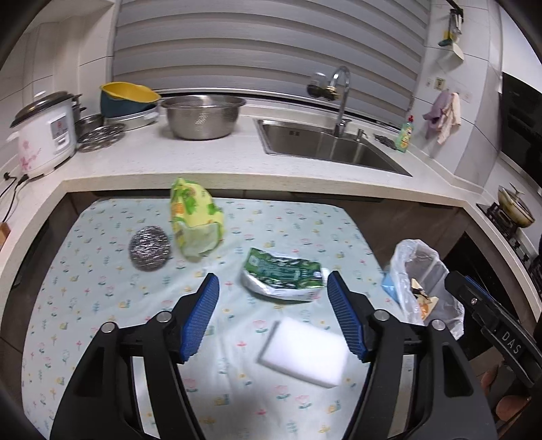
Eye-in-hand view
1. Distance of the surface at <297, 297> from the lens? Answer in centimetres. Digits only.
27.5
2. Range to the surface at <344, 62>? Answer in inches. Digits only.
30.5
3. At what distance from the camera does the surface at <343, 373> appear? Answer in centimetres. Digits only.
21.0
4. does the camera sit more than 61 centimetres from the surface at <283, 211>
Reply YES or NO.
NO
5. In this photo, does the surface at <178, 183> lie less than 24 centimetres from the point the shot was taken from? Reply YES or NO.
NO
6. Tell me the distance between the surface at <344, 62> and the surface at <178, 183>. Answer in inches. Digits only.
38.8
